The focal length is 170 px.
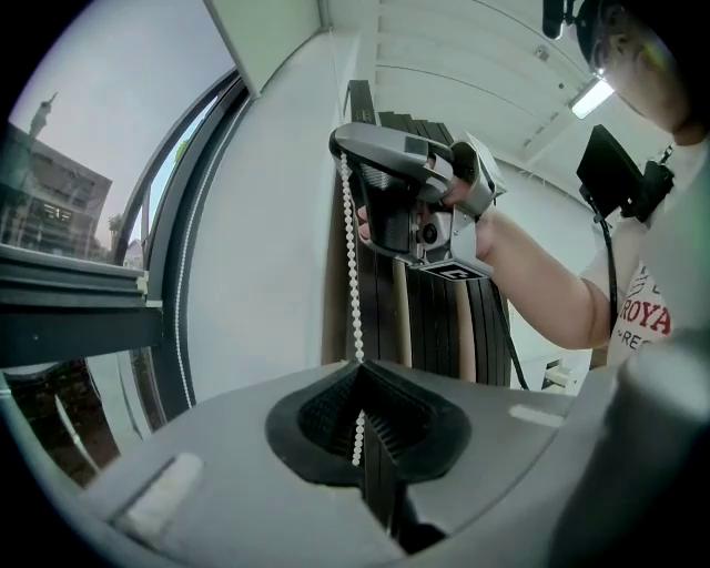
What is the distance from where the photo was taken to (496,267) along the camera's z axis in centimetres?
15.9

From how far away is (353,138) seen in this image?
109 millimetres

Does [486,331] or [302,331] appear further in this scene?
[486,331]

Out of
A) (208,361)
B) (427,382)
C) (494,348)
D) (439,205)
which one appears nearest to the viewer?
(427,382)

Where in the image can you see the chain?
[352, 267]

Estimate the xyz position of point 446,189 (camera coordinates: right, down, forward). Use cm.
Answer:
(8.3, -8.5, 13.2)

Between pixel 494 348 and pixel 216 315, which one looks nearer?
pixel 216 315

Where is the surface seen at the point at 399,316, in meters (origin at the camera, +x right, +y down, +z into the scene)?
(0.098, 0.080, 0.368)

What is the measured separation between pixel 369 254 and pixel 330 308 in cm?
12.2

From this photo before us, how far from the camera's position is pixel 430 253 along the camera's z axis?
154mm

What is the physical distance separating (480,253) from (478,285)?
0.952 ft

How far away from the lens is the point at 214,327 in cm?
25.0

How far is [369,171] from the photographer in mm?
136

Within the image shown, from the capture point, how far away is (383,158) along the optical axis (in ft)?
0.381

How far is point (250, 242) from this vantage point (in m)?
0.266

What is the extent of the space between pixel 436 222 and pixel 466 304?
344 mm

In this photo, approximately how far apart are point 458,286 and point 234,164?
0.598 metres

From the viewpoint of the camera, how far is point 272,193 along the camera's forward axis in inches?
10.94
